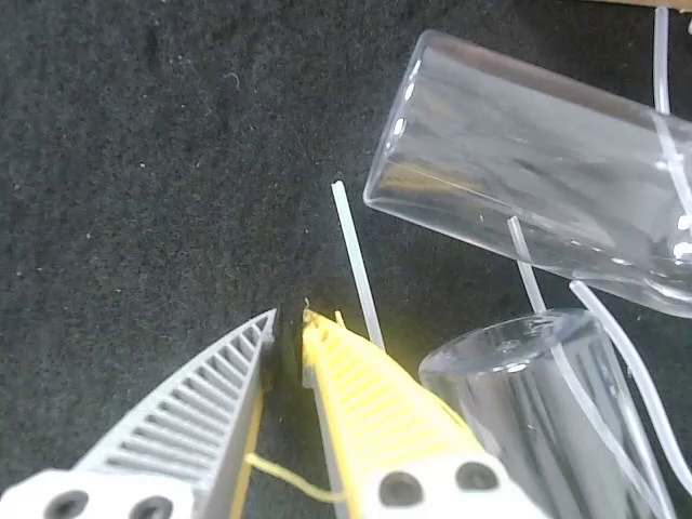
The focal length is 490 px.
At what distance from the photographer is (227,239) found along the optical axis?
13.8 centimetres

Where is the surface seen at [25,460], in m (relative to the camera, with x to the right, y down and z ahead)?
(-0.083, 0.056, 0.133)

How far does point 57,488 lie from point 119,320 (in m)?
0.070

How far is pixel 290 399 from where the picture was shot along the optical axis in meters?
0.134

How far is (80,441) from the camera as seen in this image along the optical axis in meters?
0.133

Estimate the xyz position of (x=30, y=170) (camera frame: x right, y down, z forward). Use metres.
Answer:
(-0.085, -0.023, 0.139)

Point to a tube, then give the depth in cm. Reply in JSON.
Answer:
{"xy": [357, 261], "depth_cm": 13.7}

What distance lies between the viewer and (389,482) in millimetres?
73

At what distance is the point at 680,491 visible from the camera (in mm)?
130

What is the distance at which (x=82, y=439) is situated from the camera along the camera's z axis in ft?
0.437

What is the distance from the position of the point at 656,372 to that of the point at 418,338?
0.212 feet

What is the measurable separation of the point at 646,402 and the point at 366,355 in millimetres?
83

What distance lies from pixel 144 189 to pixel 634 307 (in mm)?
139

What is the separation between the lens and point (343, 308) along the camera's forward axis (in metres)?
0.136

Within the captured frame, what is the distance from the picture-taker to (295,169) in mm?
139
